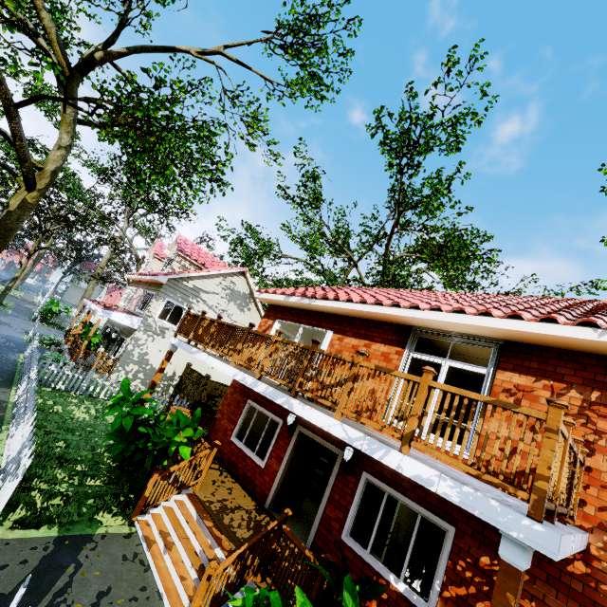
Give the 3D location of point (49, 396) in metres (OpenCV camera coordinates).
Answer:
(-9.40, 3.46, 11.25)

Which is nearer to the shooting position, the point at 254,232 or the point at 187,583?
the point at 187,583

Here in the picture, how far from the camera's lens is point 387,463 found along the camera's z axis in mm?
3666

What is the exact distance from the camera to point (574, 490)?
14.1 ft

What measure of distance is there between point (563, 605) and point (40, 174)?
14.6m

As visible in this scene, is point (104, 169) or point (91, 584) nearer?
point (91, 584)

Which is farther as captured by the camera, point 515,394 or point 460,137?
point 460,137

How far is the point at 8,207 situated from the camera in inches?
343

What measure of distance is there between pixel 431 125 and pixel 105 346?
72.2 feet

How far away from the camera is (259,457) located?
9.70m

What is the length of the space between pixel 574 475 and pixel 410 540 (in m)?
3.29

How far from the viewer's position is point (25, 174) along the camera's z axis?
27.7 feet

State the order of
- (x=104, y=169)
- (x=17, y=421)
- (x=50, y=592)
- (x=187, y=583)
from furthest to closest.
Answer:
(x=104, y=169)
(x=17, y=421)
(x=187, y=583)
(x=50, y=592)

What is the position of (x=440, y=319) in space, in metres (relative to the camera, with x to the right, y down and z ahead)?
(3.00, 0.34, 6.63)

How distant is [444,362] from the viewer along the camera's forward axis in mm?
6809

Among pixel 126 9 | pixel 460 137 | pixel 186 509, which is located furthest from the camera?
pixel 460 137

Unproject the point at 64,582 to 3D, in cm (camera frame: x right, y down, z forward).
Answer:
(-363, 423, 460)

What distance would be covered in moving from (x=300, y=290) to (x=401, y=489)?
282 inches

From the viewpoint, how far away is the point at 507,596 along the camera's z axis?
8.57ft

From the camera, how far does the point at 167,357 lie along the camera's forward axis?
9.75m

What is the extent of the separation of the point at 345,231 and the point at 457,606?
2964 centimetres

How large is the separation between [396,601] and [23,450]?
7.54 meters

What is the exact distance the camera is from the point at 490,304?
726cm
